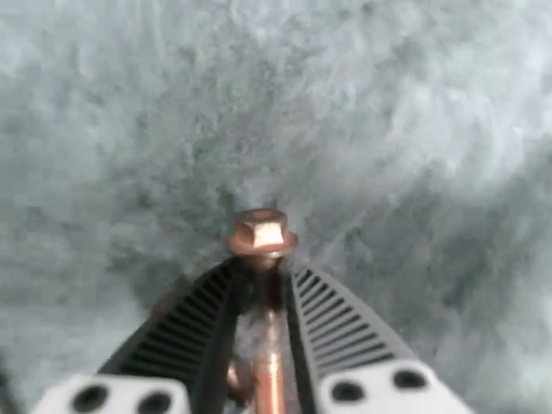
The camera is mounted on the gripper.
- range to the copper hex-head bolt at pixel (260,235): 115 mm
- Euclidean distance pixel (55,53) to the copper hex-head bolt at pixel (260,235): 82 mm
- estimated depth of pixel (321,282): 114 mm
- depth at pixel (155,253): 130 mm
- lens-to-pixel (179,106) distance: 122 mm
